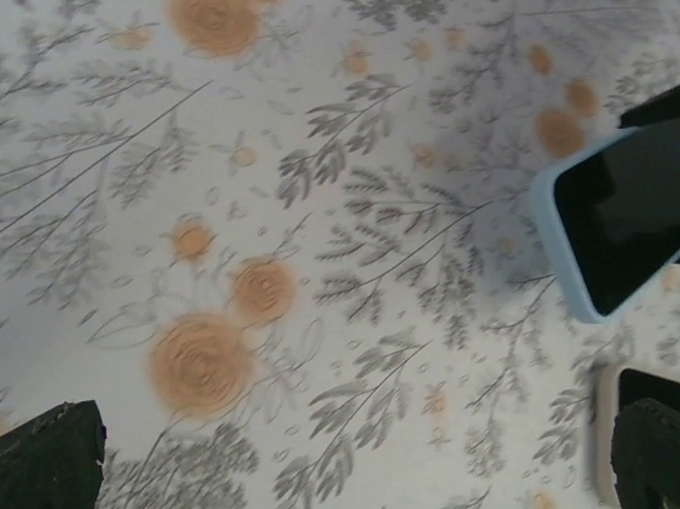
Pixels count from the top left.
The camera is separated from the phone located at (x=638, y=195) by 27.0 centimeters.
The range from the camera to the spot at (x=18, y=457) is 7.4 centimeters.
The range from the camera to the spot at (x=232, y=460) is 22.0 centimeters.
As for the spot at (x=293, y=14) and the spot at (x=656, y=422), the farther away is the spot at (x=293, y=14).
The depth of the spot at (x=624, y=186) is 26.4 centimeters.
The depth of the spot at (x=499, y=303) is 28.9 centimeters.
